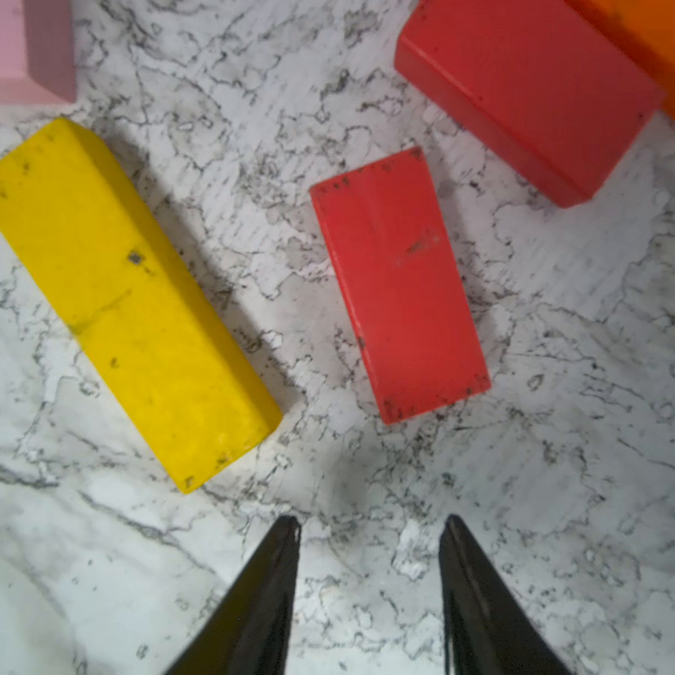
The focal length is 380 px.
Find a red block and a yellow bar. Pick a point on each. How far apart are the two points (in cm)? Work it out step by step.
Red block: at (378, 212), depth ≈ 9.5 cm
Yellow bar: at (63, 205), depth ≈ 9.3 cm
Difference across the image ≈ 7.8 cm
Depth difference = 9.5 - 9.3 = 0.2 cm
Distance = sqrt(difference across the image^2 + depth difference^2) = sqrt(7.8^2 + 0.2^2) = 7.8 cm
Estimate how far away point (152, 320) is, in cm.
9.6
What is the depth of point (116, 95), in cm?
10.6
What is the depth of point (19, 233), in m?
0.094
